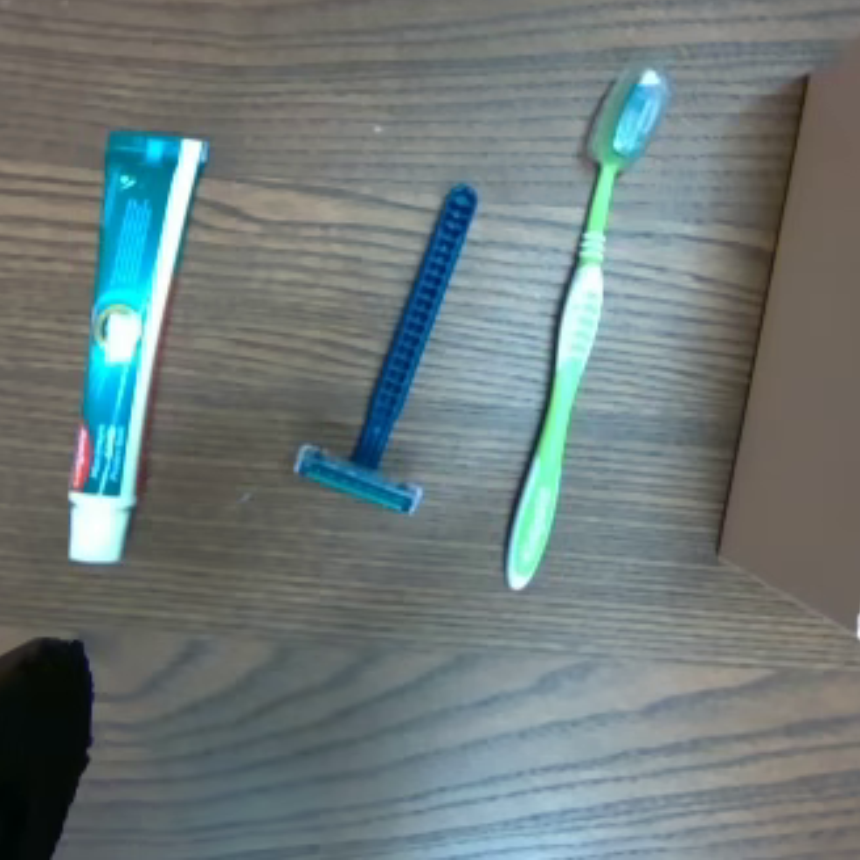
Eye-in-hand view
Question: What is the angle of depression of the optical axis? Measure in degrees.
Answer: 87°.

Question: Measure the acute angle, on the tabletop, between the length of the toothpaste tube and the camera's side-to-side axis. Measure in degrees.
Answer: 87°.

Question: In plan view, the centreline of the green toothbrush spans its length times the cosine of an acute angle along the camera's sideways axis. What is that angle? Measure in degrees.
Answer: 76°.

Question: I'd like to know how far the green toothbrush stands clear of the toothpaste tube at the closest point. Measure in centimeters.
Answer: 13 cm.

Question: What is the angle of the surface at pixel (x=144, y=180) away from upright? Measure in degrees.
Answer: 75°.

